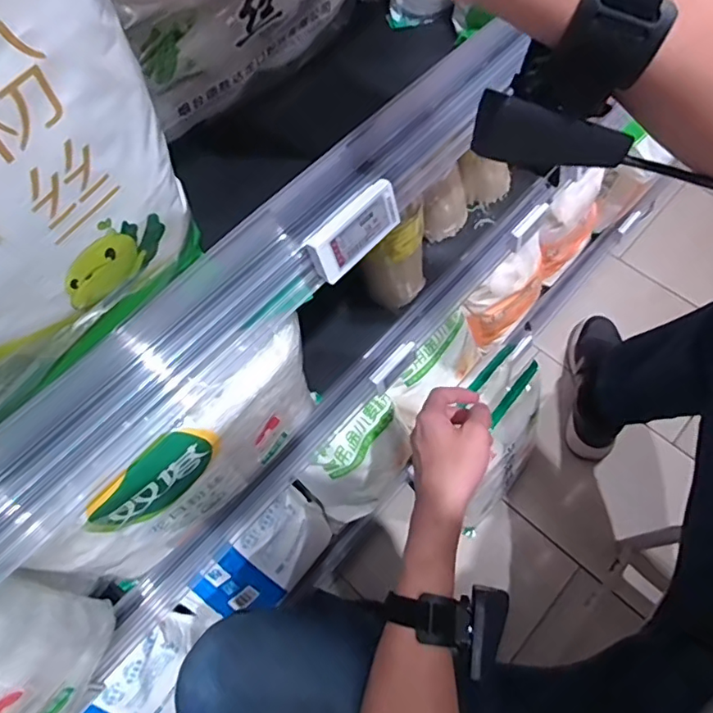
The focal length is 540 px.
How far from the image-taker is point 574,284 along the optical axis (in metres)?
1.169

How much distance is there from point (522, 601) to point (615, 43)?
89.0cm

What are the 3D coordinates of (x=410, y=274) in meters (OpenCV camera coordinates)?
(0.063, -0.096, 0.630)

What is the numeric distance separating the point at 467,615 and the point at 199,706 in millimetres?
229

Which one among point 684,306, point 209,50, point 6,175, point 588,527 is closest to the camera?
point 6,175

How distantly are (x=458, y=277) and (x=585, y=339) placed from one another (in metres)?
0.495

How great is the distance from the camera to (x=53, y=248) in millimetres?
191

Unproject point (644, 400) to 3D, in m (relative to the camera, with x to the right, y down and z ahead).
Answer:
(0.441, 0.067, 0.830)

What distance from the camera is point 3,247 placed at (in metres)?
0.173

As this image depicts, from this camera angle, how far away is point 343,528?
0.825m

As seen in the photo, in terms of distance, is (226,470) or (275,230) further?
(226,470)

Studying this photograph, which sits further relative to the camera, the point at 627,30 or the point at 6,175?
the point at 627,30

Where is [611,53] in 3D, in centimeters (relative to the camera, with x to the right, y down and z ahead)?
(10.0, -11.9, 21.3)

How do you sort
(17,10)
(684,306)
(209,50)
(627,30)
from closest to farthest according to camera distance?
(17,10) → (627,30) → (209,50) → (684,306)

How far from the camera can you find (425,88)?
14.64 inches

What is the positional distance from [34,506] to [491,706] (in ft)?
1.372

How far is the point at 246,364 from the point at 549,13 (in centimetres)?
26.6

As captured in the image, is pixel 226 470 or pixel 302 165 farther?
pixel 226 470

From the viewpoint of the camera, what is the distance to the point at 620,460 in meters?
0.989

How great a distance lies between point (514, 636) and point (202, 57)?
0.908 meters

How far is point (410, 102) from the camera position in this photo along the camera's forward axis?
1.215ft

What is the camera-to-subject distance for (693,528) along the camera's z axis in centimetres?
61.2

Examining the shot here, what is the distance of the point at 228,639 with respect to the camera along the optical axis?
17.52 inches
